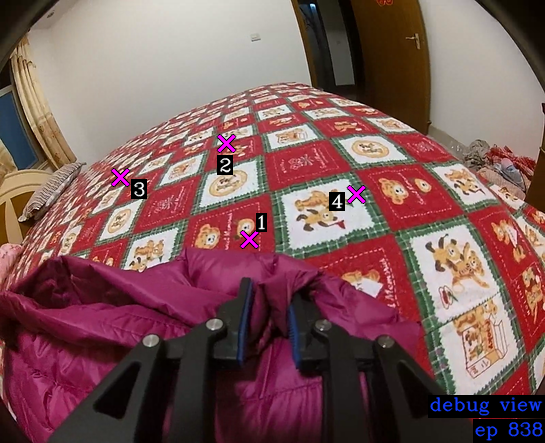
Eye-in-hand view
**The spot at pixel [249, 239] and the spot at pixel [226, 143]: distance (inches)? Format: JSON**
{"result_in": 9.5}

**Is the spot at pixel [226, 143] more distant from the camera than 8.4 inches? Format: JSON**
{"result": true}

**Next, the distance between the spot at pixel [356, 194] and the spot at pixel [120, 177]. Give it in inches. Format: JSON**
{"result_in": 20.9}

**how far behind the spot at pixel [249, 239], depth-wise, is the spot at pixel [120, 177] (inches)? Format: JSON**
{"result_in": 10.0}

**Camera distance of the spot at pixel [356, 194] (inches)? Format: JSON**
{"result_in": 6.9}

